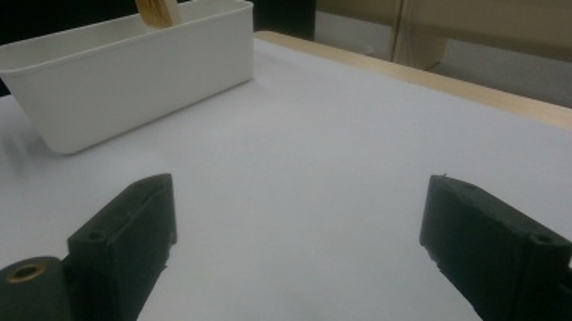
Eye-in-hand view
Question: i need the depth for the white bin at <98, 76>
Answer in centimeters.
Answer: Maybe 31 centimeters.

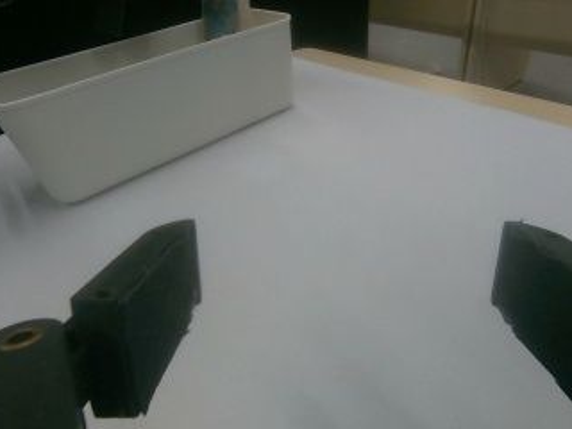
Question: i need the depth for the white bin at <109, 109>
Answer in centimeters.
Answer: Maybe 31 centimeters.

